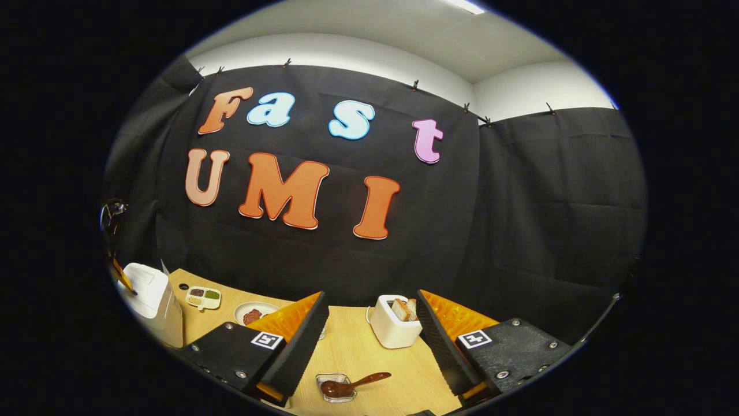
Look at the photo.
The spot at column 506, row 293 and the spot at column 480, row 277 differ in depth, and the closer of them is the spot at column 506, row 293.
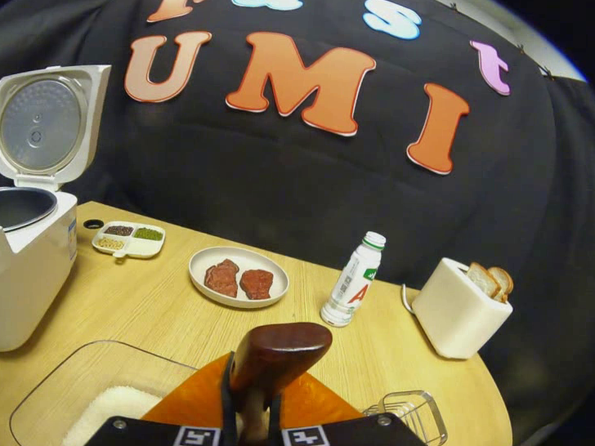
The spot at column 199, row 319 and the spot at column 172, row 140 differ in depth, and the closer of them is the spot at column 199, row 319.
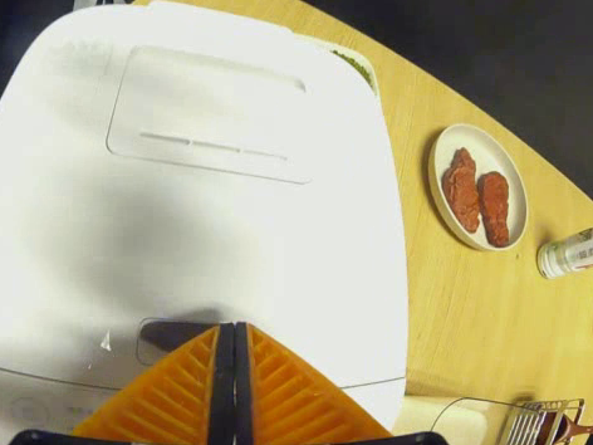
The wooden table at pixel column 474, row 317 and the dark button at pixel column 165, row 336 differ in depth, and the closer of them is the dark button.
